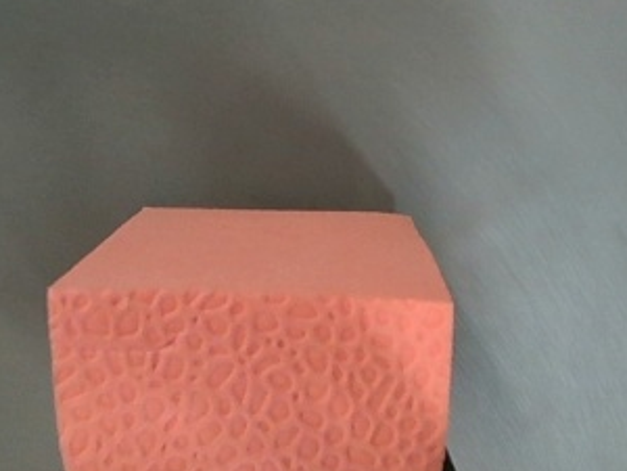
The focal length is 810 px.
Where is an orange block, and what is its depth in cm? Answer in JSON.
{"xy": [256, 359], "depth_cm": 11.8}
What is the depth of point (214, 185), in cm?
19.0
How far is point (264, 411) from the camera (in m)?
0.119
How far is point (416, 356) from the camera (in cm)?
11.8
